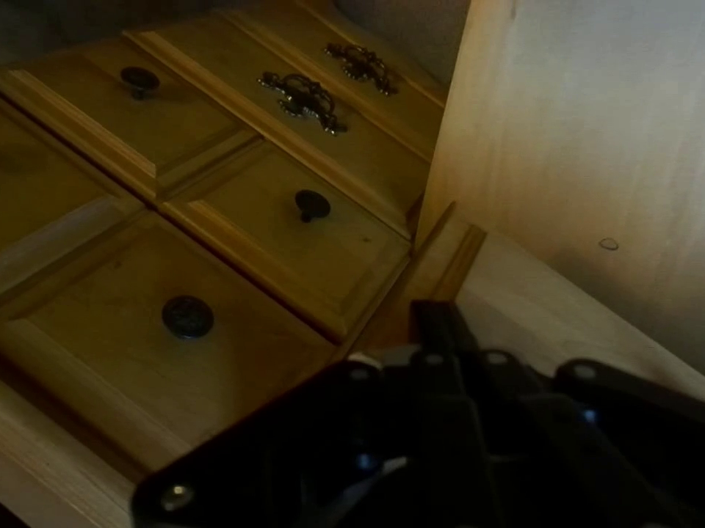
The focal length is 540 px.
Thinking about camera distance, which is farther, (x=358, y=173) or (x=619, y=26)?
(x=358, y=173)

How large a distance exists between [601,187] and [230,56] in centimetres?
38.3

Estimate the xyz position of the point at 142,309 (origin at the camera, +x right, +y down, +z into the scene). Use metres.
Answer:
(-0.131, 0.028, 0.333)

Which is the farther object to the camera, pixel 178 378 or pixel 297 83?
pixel 297 83

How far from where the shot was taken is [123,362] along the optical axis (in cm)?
30.8

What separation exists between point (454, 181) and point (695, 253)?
0.189m

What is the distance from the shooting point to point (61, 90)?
0.429 m

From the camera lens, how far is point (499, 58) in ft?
1.343

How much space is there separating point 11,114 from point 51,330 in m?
0.195

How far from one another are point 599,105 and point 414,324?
0.310m

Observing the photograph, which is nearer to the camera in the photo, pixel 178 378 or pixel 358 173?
pixel 178 378

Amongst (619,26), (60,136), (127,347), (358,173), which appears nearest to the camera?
(127,347)

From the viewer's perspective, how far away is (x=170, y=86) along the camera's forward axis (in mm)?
498

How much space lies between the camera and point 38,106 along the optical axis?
41.5 cm

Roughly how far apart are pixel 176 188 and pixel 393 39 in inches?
18.28

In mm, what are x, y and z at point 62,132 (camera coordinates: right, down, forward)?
(-223, -101, 410)

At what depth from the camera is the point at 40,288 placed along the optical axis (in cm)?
31.8

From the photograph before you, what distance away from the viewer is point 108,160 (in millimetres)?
410

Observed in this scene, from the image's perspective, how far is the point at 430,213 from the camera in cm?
49.1

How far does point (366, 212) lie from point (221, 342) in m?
0.207

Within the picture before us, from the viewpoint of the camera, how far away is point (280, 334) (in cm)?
36.8

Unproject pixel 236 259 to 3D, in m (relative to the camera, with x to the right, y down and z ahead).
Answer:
(-0.086, -0.003, 0.399)

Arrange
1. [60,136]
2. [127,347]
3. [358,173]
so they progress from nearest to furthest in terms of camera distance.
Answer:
1. [127,347]
2. [60,136]
3. [358,173]
